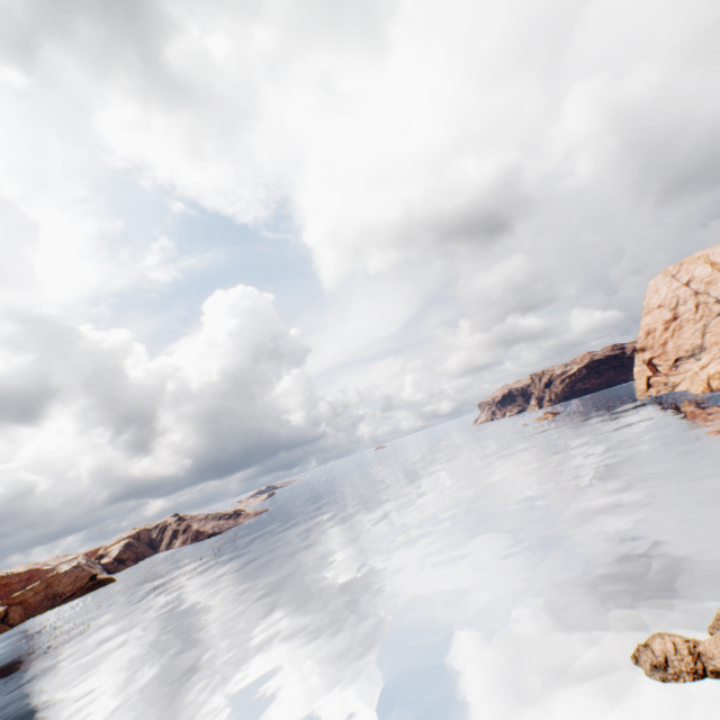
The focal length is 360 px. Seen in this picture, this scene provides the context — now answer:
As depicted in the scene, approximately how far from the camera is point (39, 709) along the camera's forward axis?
30.9 m

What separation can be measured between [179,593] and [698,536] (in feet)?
207

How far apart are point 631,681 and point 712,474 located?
81.6 ft

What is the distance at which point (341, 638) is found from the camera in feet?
81.8

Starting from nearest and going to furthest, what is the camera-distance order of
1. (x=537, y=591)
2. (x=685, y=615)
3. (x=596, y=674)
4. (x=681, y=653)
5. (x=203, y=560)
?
(x=681, y=653) < (x=596, y=674) < (x=685, y=615) < (x=537, y=591) < (x=203, y=560)

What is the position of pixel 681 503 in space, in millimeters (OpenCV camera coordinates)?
(24019, 10727, 26922)

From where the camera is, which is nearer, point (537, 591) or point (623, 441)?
point (537, 591)

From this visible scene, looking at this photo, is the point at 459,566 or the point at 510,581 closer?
the point at 510,581

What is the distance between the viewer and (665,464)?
36.2 meters

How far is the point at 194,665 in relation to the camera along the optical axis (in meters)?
28.8

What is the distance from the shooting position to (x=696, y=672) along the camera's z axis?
43.6ft

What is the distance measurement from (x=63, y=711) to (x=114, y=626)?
23915 mm

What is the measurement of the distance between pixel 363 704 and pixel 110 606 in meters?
67.6

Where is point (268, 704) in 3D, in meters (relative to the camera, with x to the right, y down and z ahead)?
(-5.24, 19.70, 20.56)

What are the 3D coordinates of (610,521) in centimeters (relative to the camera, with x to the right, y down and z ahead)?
(1947, 1256, 2800)

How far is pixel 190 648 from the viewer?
32.3 m

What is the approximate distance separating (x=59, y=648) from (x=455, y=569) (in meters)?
55.3

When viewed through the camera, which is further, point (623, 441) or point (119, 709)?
point (623, 441)

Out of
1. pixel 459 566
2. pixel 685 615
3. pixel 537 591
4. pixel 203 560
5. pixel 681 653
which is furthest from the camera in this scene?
pixel 203 560

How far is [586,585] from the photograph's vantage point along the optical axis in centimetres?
2105

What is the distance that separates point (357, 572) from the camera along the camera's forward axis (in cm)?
3666

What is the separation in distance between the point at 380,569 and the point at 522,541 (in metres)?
13.6

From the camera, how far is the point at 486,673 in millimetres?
17109
